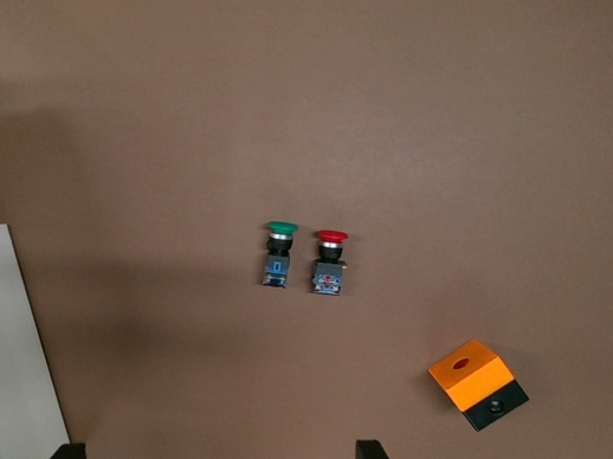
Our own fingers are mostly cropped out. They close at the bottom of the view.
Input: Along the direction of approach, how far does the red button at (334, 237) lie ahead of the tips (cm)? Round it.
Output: 41
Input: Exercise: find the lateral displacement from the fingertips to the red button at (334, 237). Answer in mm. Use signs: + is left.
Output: -116
